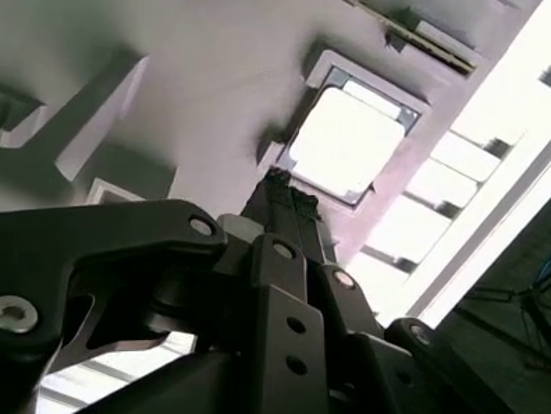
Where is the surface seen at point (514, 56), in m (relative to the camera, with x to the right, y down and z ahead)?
(0.109, -0.069, 0.266)

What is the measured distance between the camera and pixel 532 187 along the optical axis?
0.298 metres

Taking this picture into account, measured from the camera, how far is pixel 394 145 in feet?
0.856

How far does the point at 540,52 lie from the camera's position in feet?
0.871

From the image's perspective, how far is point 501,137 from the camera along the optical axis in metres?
0.285

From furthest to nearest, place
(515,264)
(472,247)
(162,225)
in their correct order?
(515,264), (472,247), (162,225)

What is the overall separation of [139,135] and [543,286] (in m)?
1.187

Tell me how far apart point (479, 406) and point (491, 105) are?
0.207 m

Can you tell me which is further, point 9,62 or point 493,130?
point 493,130

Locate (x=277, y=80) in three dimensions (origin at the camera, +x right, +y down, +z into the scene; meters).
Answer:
(0.001, -0.058, 0.261)

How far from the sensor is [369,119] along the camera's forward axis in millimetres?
256

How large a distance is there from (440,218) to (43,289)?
260 millimetres

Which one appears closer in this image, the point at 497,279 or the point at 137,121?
the point at 137,121

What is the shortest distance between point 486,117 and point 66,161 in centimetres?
20.4

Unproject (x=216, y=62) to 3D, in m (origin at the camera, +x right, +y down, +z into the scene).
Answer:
(-0.027, -0.066, 0.257)

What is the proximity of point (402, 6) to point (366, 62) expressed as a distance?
2.7 cm

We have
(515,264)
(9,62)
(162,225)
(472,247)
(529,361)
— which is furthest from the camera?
(529,361)

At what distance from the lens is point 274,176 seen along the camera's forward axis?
0.174 metres

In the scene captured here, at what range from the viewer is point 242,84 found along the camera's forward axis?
26.2 cm

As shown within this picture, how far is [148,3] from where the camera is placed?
24.5 cm

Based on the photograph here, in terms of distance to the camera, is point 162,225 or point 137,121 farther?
point 137,121

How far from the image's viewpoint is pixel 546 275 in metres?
1.259

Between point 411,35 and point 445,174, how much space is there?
0.089 m
